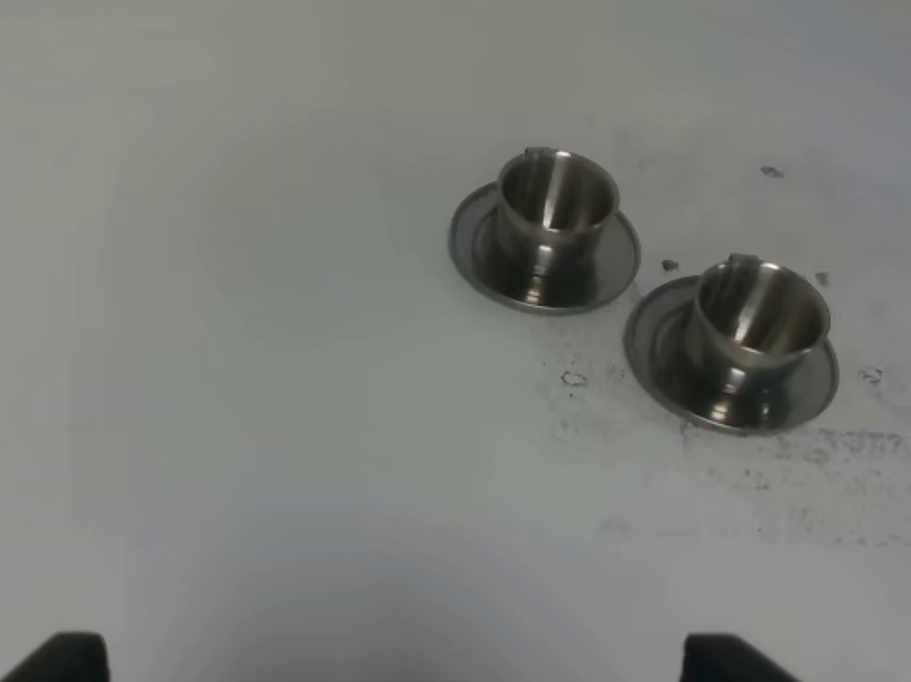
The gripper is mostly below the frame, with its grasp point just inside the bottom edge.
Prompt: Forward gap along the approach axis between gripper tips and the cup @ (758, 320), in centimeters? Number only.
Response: 34.5

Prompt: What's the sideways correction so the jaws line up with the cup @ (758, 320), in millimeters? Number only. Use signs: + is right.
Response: 171

